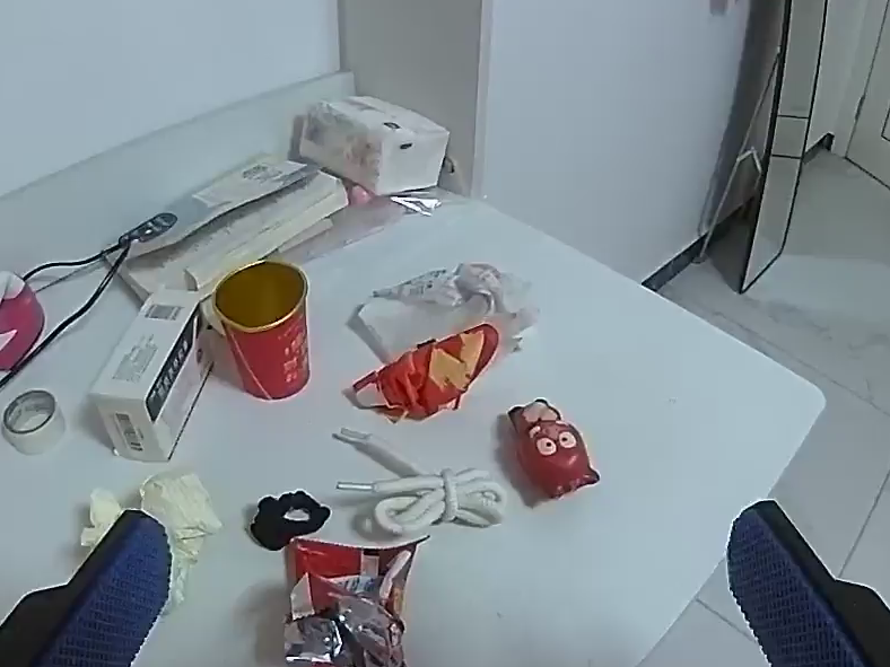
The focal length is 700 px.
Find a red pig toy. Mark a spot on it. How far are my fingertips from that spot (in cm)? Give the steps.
Where the fingertips would meet: at (441, 515), depth: about 13.1 cm
Red pig toy: at (550, 448), depth: about 42.1 cm
Forward = object depth - fingertip depth = 42.1 - 13.1 = 29.0 cm
Right of the fingertips: about 6.7 cm
Down from the fingertips: about 3.6 cm
Straight-line distance = sqrt(forward^2 + right^2 + down^2) = sqrt(29.0^2 + 6.7^2 + 3.6^2) = 30.0 cm
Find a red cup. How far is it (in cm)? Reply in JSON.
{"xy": [265, 341], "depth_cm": 44.7}
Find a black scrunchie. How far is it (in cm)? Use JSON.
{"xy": [289, 515], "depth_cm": 41.3}
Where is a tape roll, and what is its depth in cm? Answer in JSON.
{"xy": [34, 423], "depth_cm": 44.5}
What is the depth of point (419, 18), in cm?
63.1
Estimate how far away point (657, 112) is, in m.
1.39
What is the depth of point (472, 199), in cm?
70.6
